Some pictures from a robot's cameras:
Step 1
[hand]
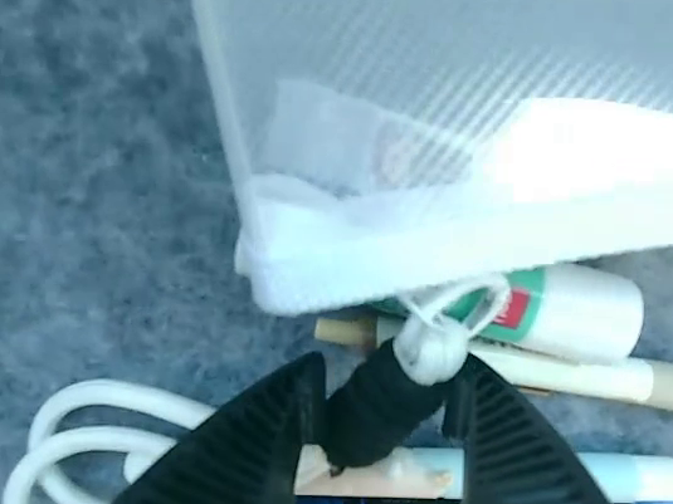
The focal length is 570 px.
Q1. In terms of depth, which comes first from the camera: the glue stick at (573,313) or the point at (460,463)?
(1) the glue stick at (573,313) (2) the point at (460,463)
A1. (1) the glue stick at (573,313)

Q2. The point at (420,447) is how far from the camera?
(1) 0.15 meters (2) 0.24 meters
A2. (1) 0.15 meters

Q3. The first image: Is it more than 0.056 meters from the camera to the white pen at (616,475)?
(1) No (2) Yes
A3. (2) Yes

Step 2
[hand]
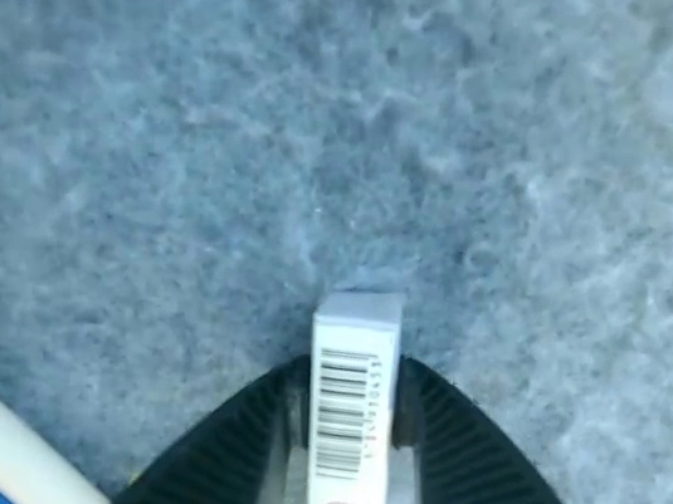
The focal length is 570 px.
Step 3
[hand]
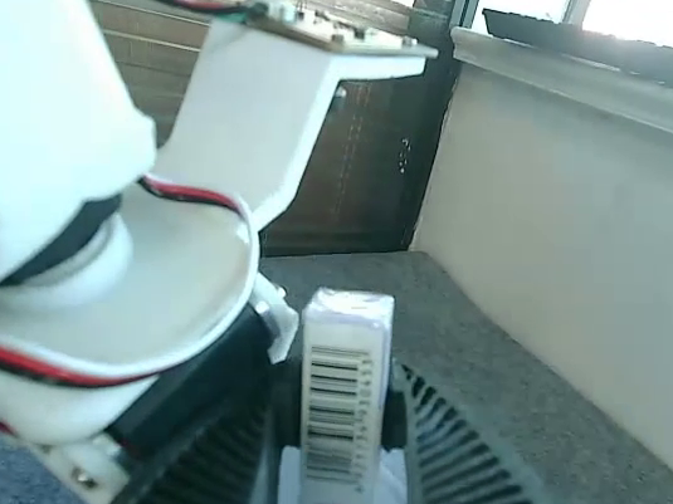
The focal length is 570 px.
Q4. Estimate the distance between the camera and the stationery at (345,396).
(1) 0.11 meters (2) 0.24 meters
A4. (1) 0.11 meters

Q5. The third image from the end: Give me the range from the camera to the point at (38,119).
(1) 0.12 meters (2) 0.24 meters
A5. (1) 0.12 meters

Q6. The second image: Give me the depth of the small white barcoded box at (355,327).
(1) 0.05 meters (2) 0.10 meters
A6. (2) 0.10 meters

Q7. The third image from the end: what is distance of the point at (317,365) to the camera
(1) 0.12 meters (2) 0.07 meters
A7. (1) 0.12 meters

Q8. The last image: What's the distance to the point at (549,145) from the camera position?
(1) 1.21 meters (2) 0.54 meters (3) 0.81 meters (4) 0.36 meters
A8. (2) 0.54 meters

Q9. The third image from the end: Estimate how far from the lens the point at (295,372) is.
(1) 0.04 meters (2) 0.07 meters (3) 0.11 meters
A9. (3) 0.11 meters

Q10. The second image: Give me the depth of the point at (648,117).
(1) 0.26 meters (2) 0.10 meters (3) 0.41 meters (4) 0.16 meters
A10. (2) 0.10 meters

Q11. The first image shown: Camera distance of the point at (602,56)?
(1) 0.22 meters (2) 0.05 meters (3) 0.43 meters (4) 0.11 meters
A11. (4) 0.11 meters

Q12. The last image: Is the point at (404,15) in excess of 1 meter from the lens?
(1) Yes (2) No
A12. (2) No

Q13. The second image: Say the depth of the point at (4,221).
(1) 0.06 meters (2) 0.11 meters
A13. (2) 0.11 meters

